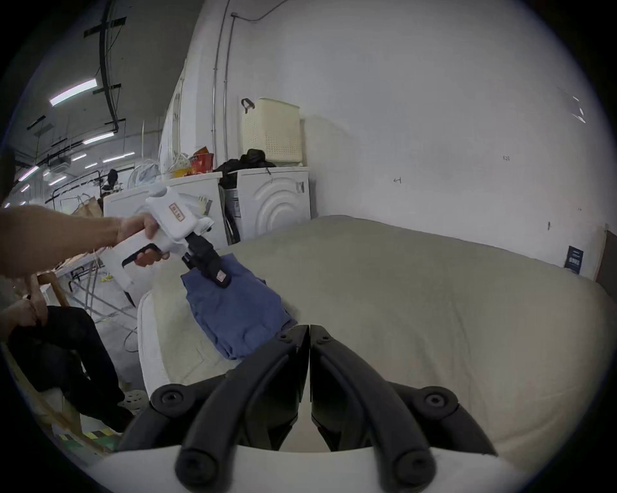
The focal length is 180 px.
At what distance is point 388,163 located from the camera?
933 millimetres

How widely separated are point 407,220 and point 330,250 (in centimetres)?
61.8

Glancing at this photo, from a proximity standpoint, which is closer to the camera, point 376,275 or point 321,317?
point 321,317

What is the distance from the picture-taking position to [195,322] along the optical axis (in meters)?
0.313

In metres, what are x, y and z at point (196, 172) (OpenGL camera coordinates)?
(-0.528, 0.351, -0.715)

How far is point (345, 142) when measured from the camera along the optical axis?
1.070m

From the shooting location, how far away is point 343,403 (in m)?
0.054

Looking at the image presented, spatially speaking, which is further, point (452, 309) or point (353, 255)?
point (353, 255)

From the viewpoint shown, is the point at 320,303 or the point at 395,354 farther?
the point at 320,303

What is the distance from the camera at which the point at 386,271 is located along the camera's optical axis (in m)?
0.480

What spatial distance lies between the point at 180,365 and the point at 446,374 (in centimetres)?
41.7

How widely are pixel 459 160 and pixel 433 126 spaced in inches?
8.87

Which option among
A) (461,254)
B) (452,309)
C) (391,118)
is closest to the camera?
(452,309)

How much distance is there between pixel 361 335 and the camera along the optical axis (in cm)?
28.1

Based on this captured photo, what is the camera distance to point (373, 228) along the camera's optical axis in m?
0.908

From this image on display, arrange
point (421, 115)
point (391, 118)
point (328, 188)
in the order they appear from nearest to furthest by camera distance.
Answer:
1. point (421, 115)
2. point (391, 118)
3. point (328, 188)

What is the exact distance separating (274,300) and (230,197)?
766mm

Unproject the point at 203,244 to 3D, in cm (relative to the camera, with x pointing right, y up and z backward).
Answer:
(-17.6, 0.4, -27.4)

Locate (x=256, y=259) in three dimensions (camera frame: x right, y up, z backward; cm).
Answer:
(-17.6, -4.1, -60.1)

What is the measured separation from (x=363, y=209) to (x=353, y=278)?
79.4 cm

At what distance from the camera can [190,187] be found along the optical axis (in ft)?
2.166

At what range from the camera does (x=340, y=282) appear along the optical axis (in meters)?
0.447

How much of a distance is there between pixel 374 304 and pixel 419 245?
45.3 cm
